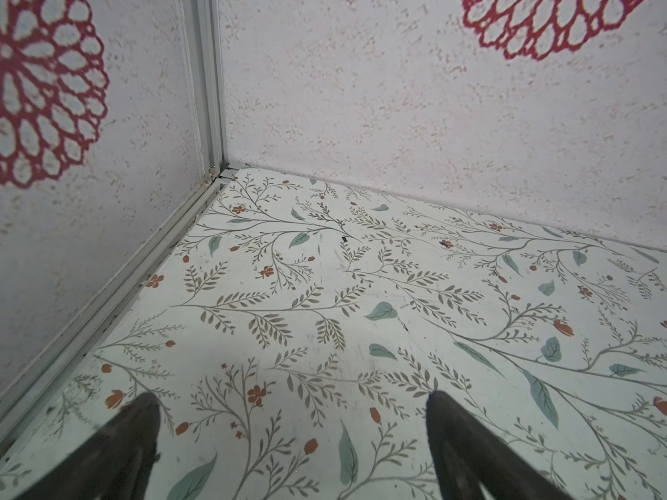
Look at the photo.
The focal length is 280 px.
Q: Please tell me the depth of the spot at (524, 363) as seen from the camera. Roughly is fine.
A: Its depth is about 26 cm.
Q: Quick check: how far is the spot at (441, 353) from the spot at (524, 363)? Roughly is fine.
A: About 7 cm apart.
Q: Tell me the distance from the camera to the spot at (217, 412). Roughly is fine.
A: Roughly 18 cm from the viewpoint.
